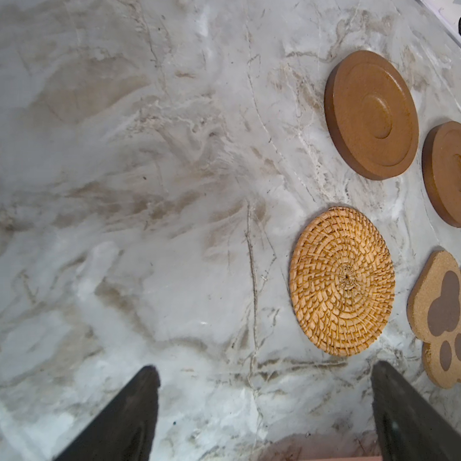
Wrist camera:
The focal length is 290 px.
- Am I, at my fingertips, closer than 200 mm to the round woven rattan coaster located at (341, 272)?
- Yes.
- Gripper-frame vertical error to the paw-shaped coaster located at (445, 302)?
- Down: 107 mm.
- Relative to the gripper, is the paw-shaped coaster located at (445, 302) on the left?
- No.
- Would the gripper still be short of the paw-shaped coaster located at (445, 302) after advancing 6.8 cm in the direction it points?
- Yes.
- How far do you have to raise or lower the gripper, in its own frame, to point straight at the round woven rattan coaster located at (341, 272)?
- Down: 49 mm.
